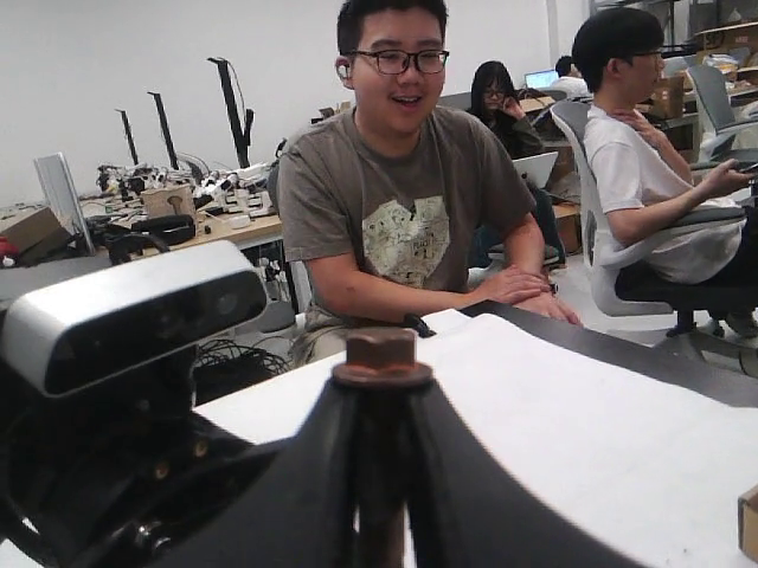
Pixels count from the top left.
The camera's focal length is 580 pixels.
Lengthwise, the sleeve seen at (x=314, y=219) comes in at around 7.7 in.
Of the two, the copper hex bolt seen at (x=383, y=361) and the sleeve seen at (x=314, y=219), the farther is the sleeve.
